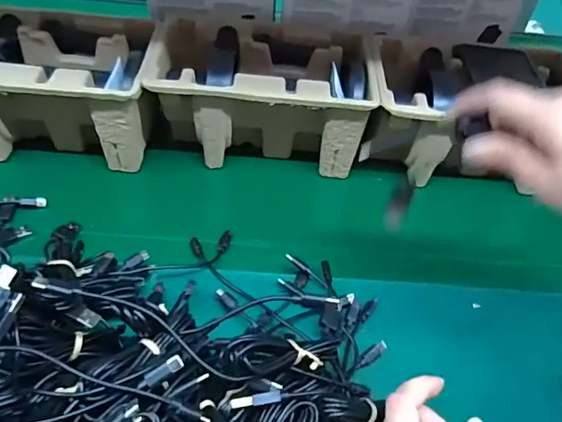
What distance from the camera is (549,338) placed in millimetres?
411

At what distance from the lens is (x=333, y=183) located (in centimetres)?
55.7

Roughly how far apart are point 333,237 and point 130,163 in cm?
23.8

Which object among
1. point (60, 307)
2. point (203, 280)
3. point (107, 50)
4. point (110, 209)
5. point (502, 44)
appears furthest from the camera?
point (502, 44)

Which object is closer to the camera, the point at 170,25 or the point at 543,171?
the point at 543,171

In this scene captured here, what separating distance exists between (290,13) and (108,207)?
0.307 metres

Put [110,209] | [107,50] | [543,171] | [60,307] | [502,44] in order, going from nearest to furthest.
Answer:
1. [543,171]
2. [60,307]
3. [107,50]
4. [110,209]
5. [502,44]

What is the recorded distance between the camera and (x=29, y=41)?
0.512 meters

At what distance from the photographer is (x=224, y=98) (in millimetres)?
473

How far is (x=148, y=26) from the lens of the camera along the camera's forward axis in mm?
543

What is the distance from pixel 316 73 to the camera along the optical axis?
545 millimetres

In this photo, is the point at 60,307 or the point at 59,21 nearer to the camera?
the point at 60,307

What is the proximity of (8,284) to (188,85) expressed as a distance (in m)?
0.239

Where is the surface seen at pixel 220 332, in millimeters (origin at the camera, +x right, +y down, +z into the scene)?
(-47, 96, 392)

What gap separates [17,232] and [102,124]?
0.128 metres

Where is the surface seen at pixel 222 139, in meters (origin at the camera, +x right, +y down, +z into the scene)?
(-0.060, -0.074, 0.513)

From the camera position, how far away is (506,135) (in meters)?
0.295

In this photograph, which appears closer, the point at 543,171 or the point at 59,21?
the point at 543,171

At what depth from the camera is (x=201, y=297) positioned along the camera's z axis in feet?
1.395

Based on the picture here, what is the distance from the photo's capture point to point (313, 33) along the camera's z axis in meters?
0.554

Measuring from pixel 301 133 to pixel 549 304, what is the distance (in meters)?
0.288

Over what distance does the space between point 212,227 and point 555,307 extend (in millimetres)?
359

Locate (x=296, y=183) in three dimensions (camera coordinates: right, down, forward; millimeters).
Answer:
(18, -31, 569)
